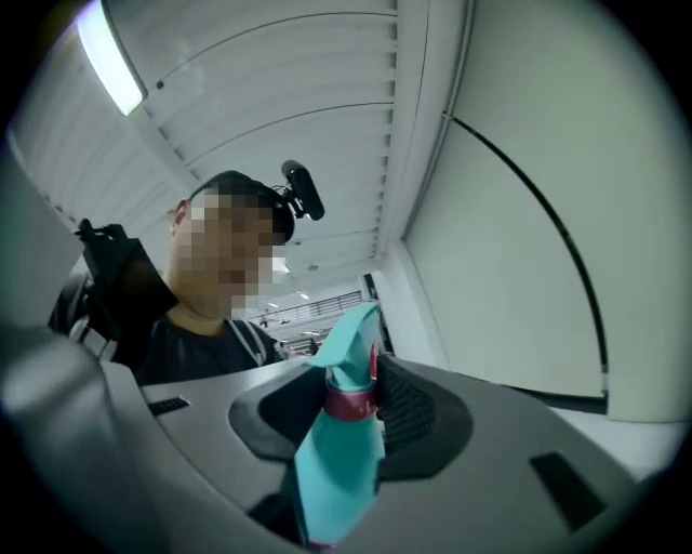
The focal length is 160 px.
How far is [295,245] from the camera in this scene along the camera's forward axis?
255.6 cm

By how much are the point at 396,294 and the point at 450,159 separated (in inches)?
94.56

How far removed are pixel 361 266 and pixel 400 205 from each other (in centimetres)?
196.9

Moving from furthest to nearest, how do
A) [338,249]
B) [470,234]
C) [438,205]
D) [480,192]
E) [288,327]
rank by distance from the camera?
[288,327]
[338,249]
[438,205]
[470,234]
[480,192]

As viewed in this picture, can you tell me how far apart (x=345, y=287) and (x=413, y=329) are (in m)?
5.00

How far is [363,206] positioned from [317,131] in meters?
1.17

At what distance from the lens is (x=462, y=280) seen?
1.38 m

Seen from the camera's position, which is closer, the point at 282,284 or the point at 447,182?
the point at 447,182

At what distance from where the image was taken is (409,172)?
1428 mm

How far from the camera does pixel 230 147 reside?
1.00 metres

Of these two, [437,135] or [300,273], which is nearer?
[437,135]

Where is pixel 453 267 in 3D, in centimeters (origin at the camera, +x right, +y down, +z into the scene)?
(104.8, -7.8, 146.9)

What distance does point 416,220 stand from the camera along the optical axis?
1.95 metres

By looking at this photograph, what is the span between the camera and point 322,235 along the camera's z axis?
2518mm

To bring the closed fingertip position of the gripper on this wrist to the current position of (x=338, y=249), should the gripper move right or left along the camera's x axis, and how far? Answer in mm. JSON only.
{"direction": "left", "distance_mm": 185}

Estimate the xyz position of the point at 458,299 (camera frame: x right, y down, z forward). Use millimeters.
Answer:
(1126, 242, 1475)

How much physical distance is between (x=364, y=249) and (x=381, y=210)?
1064 millimetres

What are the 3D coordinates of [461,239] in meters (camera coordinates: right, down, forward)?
(0.991, -0.318, 1.257)

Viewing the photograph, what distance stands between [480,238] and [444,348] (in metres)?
1.58

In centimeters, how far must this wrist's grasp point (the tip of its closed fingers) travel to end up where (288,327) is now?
749.1

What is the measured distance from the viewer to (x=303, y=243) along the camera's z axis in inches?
101.48

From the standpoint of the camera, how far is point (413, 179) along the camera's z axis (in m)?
1.50

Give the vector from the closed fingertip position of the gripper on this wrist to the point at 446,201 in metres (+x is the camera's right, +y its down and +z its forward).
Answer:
(0.909, -0.741, 1.202)

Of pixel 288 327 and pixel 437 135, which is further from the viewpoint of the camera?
pixel 288 327

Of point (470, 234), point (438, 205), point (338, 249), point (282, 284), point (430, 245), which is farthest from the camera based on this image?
point (282, 284)

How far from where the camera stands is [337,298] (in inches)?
286.28

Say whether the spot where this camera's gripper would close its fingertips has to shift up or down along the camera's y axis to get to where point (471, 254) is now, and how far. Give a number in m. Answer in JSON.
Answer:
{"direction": "up", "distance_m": 0.228}
